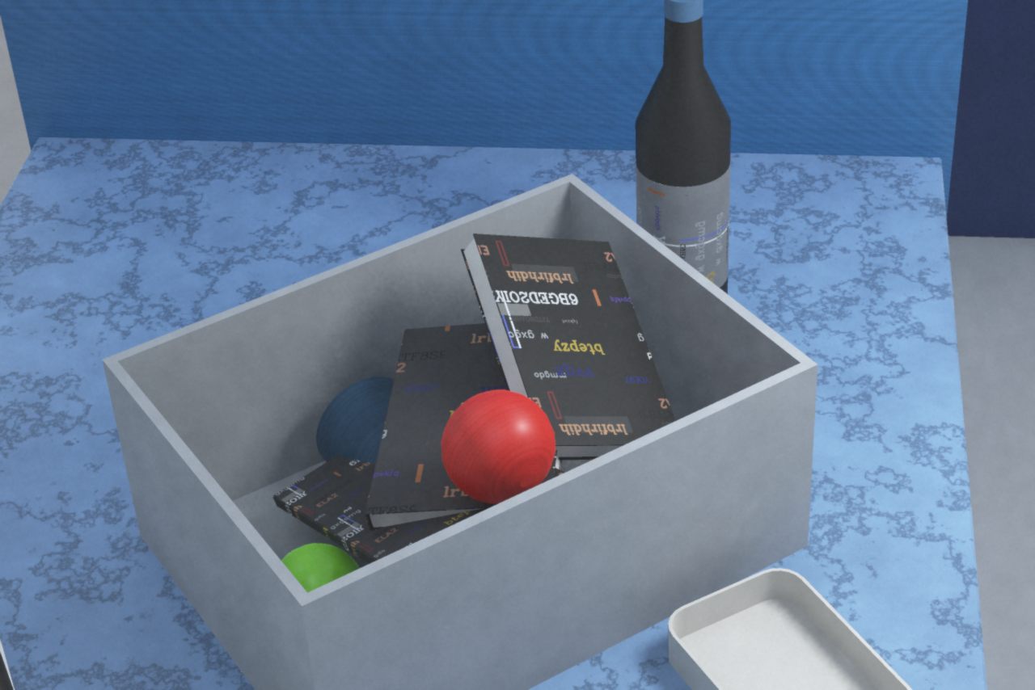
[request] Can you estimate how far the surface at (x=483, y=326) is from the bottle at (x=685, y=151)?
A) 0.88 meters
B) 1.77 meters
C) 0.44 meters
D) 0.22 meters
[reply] D
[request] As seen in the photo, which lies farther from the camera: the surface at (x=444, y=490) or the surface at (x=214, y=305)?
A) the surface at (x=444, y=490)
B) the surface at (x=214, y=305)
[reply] B
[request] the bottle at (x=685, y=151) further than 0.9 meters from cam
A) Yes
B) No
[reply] A
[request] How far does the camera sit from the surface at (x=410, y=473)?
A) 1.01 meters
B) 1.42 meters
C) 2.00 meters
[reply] B
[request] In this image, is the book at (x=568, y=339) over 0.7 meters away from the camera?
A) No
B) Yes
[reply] B
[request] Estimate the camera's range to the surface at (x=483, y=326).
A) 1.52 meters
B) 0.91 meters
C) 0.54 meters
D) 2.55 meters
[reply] A
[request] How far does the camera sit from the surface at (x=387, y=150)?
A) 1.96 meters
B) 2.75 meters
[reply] A
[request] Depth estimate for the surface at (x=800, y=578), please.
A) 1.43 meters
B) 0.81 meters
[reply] A
